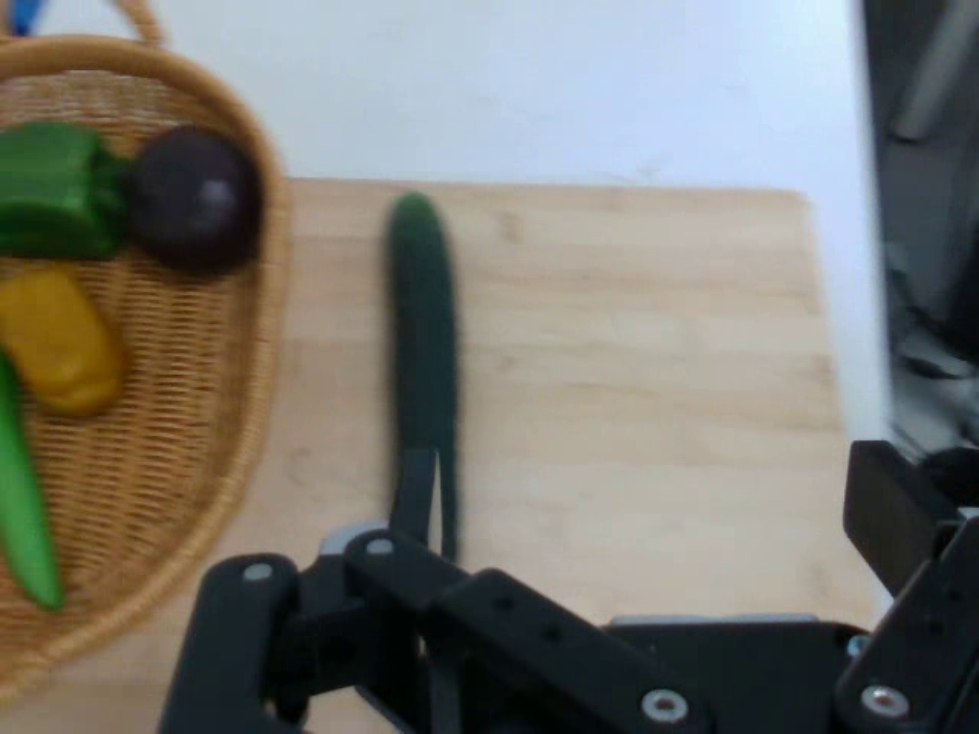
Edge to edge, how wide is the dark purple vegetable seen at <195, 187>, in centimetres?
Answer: roughly 6.8 centimetres
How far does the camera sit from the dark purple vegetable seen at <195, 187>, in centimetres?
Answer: Looks like 50.1 centimetres.
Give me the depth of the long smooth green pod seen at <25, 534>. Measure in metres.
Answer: Maybe 0.460 metres.
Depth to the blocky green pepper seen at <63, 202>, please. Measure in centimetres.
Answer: 50.8 centimetres.
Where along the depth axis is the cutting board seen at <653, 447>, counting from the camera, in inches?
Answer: Looks like 20.5 inches.
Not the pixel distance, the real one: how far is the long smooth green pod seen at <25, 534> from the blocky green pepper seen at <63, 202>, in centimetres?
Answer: Roughly 17.9 centimetres.
